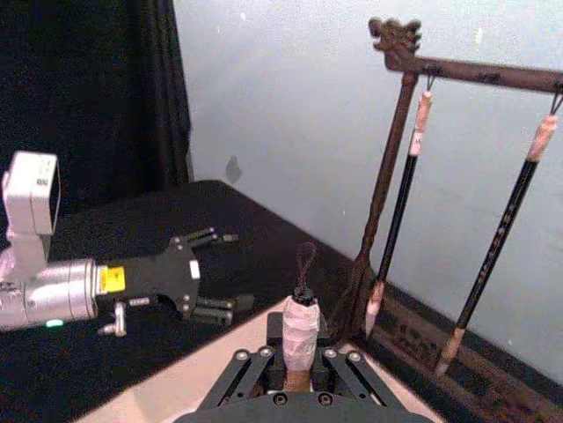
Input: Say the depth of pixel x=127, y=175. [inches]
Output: 34.6 in.
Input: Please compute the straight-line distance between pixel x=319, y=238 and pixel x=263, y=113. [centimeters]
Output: 26.6 cm.
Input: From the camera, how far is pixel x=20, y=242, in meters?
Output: 0.234 m.
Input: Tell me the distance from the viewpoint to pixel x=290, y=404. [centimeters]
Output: 9.6 cm.
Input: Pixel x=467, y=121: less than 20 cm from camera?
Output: No.
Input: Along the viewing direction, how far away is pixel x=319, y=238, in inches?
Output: 26.1 in.
